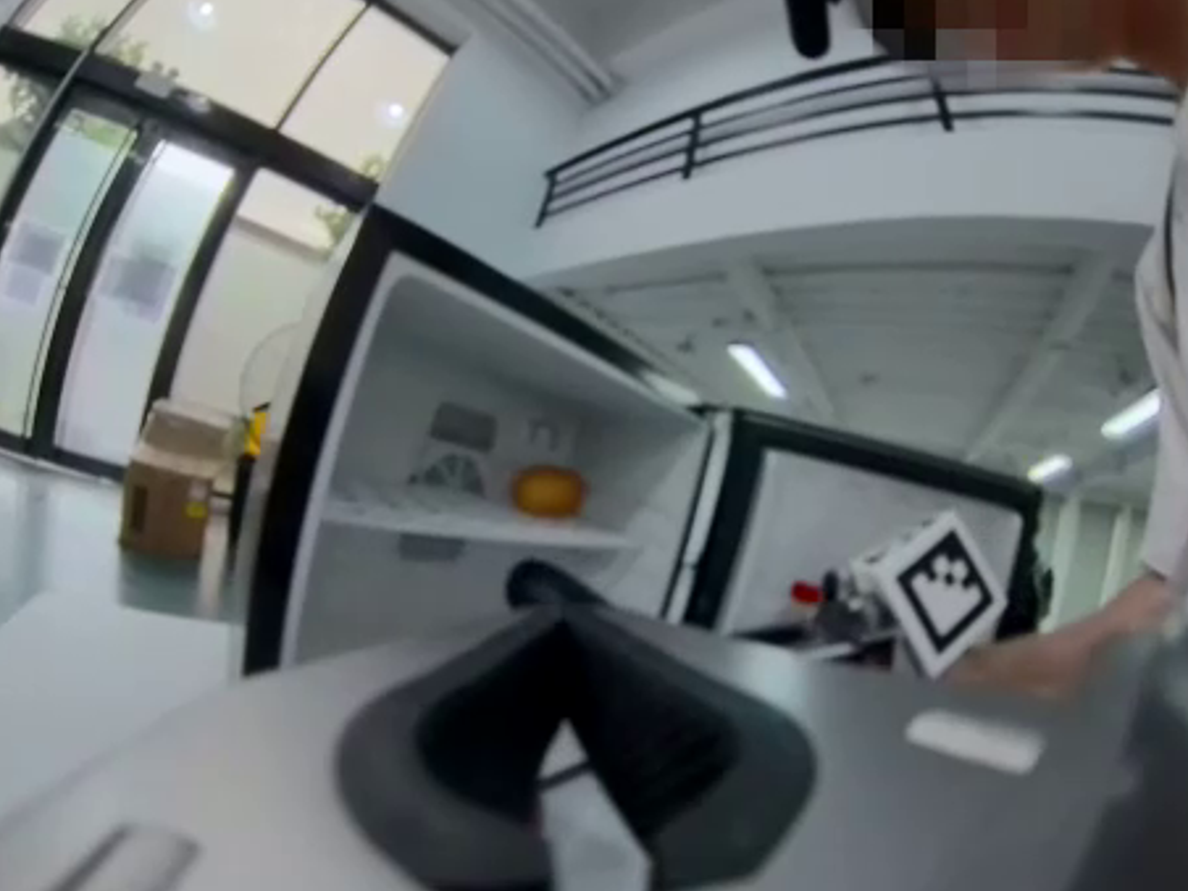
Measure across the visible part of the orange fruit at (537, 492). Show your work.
Actual size: about 8.7 cm
Opposite edges: (511, 492), (584, 492)
Size in pixels = 584 - 511 = 73 px
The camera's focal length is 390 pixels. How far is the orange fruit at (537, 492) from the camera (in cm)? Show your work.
Depth = focal length * actual size / size in pixels = 390 * 8.7 / 73 = 46.5 cm
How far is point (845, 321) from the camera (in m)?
2.487
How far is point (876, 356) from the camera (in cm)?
272.3
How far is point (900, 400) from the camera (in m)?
3.222
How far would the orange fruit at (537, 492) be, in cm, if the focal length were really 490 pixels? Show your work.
Depth = focal length * actual size / size in pixels = 490 * 8.7 / 73 = 58.4 cm
